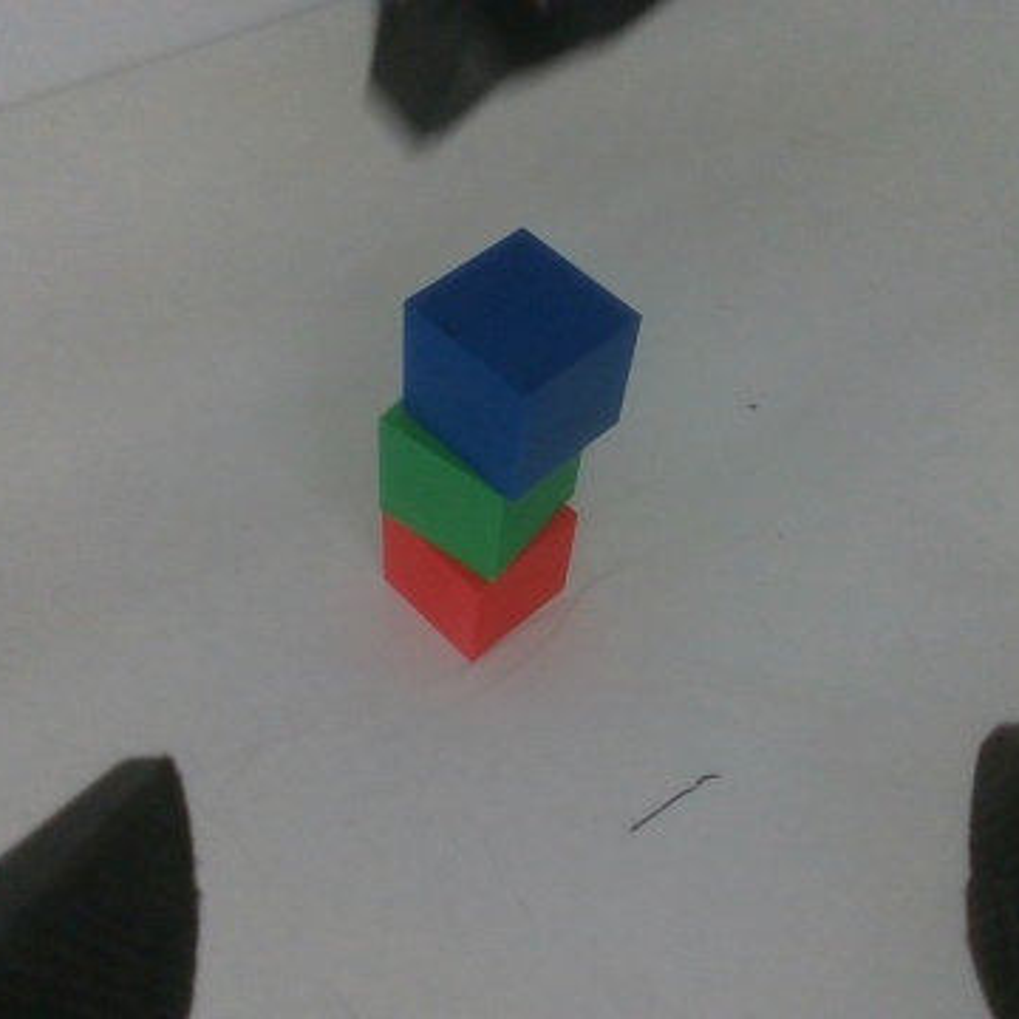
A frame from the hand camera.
**Planning a pinch grasp: is the small deep-blue plastic cube at [516, 358] narrower than the 1.7 in finger gap? (Y/N)**
N

